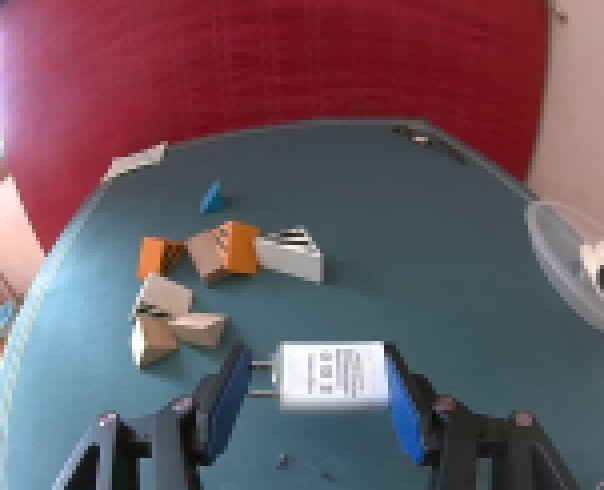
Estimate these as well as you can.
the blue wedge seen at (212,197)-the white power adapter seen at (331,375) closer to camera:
white power adapter
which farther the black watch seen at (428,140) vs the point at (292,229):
black watch seen at (428,140)
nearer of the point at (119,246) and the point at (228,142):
point at (119,246)
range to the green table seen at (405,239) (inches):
10.1
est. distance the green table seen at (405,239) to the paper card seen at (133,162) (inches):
21.3
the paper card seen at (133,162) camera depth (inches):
19.4
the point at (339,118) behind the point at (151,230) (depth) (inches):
12.1
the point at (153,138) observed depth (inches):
22.1
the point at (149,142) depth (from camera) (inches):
22.2
